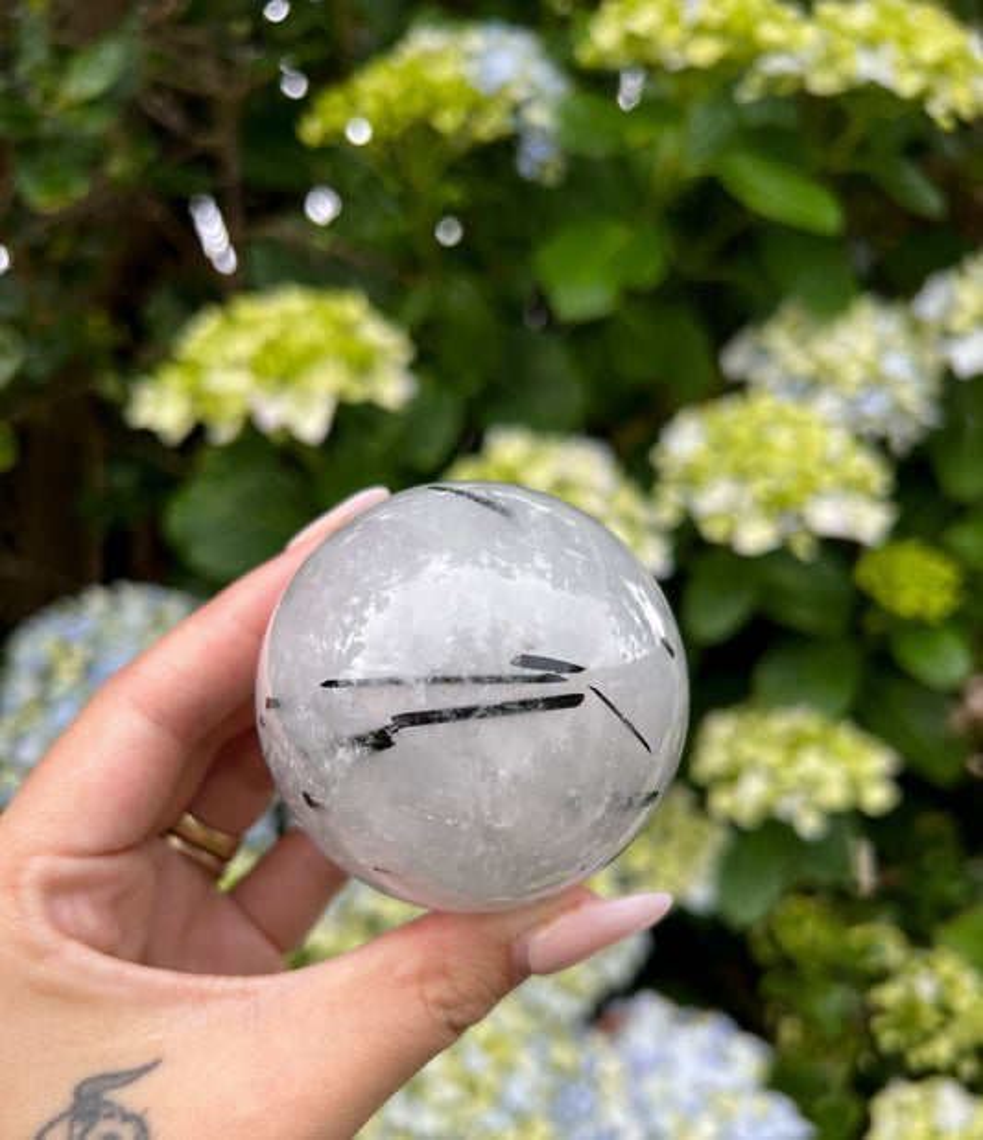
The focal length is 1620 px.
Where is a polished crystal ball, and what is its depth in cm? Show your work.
Location: (471, 694)
Opposite edges: (260, 679), (685, 712)
Size in the image = sqrt((685 - 260)**2 + (712 - 679)**2) = 426 px
True size ~ 6.3 cm
Distance = focal length * true size / size in the image = 1620 * 6.3 / 426 = 24.0 cm
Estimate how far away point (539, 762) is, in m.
0.235
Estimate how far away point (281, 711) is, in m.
0.246
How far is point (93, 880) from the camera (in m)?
0.279
